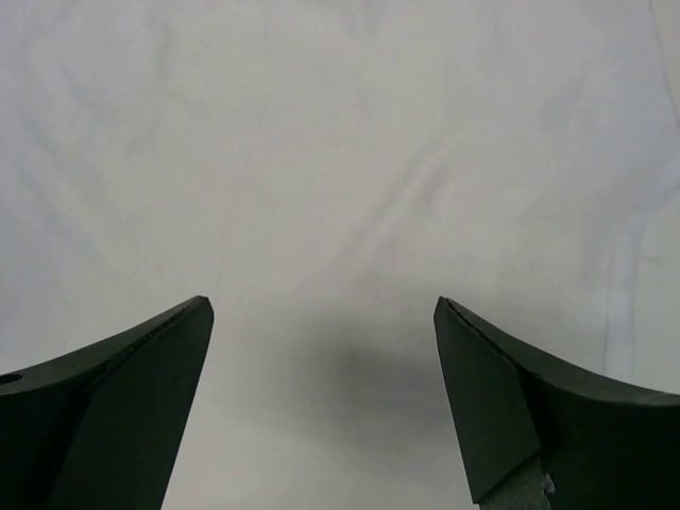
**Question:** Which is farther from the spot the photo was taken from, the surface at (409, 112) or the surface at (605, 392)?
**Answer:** the surface at (409, 112)

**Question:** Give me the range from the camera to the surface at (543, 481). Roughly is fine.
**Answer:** 73 mm

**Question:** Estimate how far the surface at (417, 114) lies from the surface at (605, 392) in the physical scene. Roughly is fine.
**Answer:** 198 mm

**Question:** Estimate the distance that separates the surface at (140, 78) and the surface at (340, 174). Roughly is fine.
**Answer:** 145 mm

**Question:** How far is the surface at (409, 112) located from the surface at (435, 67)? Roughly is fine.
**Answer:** 28 mm

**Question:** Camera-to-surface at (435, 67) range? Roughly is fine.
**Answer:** 234 mm

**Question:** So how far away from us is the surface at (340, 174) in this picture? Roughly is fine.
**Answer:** 244 mm

